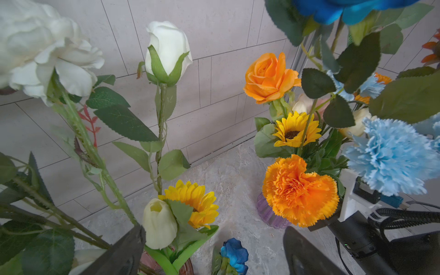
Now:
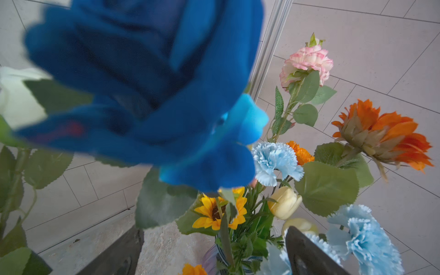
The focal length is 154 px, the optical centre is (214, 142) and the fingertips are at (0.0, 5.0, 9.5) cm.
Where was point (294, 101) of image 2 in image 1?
[373, 26]
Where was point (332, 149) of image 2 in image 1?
[420, 73]
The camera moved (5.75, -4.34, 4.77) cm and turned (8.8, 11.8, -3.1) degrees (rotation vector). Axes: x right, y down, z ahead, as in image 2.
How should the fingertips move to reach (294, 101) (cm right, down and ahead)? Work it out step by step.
Match in image 1: (373, 26)
Lens distortion: small, but non-square pixels can throw off triangulation
Depth ≈ 26.1 cm
Right of the camera ≈ 13.6 cm
Down from the camera ≈ -6.6 cm
Offset = (right, down, depth) − fingertips = (13.6, -6.6, 26.1) − (0.0, 5.0, 9.5) = (13.6, -11.6, 16.6) cm
Would closing now pinch that exact spot? no
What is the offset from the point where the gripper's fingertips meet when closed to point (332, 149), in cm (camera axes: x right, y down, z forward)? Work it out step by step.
Match in image 1: (420, 73)
Lens distortion: small, but non-square pixels can throw off triangulation
Depth ≈ 20.0 cm
Right of the camera = (x − centre x) × depth ÷ focal length = (332 − 214) × 20.0 ÷ 154 = 15.3 cm
Down from the camera = (y − centre y) × depth ÷ focal length = (149 − 142) × 20.0 ÷ 154 = 0.9 cm
Offset = (right, down, depth) − fingertips = (15.3, 0.9, 20.0) − (0.0, 5.0, 9.5) = (15.3, -4.1, 10.5) cm
Would closing now pinch that exact spot? no
